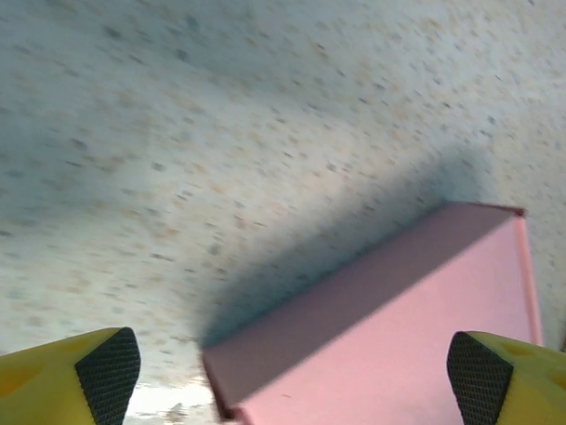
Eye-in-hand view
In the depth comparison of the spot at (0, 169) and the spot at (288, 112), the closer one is the spot at (0, 169).
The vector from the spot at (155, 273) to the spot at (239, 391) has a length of five centimetres.
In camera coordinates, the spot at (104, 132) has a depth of twelve centimetres.
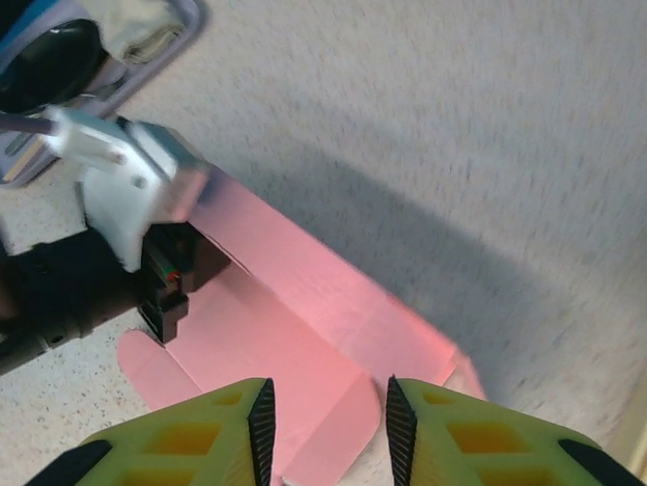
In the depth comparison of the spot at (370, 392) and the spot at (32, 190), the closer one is the spot at (370, 392).
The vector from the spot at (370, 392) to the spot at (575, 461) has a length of twenty-four centimetres.
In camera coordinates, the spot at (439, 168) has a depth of thirty-three centimetres.
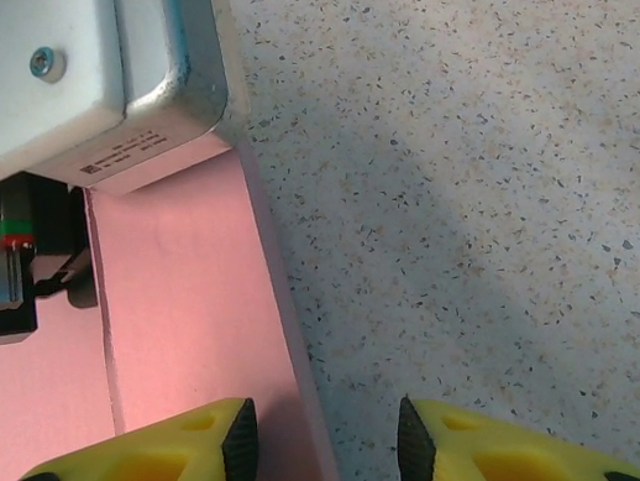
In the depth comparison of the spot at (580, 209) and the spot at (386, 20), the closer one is the spot at (580, 209).
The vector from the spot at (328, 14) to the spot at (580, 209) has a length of sixteen centimetres.
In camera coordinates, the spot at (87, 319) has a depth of nineteen centimetres.
